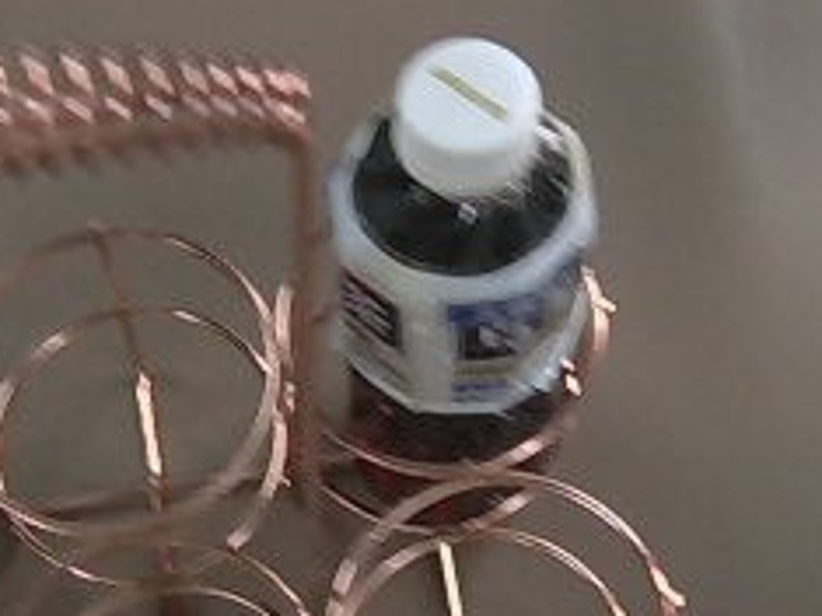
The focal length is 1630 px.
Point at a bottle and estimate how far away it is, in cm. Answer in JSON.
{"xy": [463, 211], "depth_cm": 38.7}
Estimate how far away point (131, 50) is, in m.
0.609
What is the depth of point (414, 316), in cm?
41.8
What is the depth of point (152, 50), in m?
0.609
